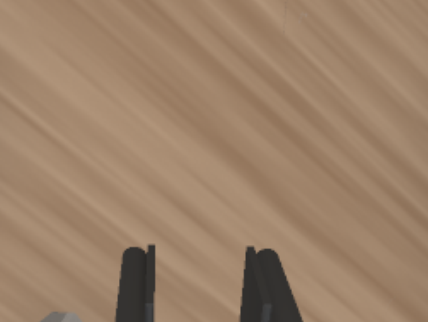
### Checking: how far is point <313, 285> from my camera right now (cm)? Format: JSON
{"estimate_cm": 15.4}

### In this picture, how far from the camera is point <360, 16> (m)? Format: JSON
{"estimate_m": 0.151}

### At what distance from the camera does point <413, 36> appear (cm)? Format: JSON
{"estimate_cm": 15.7}

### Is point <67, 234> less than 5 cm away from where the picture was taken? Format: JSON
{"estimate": false}

